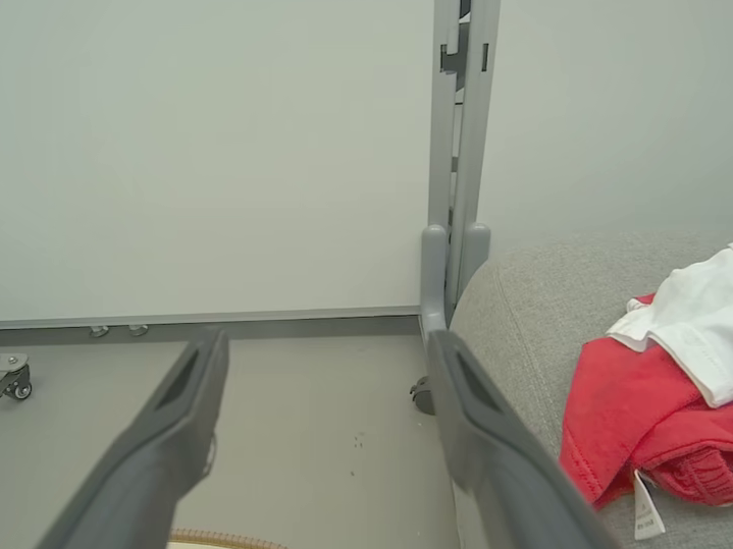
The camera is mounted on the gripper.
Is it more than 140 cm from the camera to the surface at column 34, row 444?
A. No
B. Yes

A

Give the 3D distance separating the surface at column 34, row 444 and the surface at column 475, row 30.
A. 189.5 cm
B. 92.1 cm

B

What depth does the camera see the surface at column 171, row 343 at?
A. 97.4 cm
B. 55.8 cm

A

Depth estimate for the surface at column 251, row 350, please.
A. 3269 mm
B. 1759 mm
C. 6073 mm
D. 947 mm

D

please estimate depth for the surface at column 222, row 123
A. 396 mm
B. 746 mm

B

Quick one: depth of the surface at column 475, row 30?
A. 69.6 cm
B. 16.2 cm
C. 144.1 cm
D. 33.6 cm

A

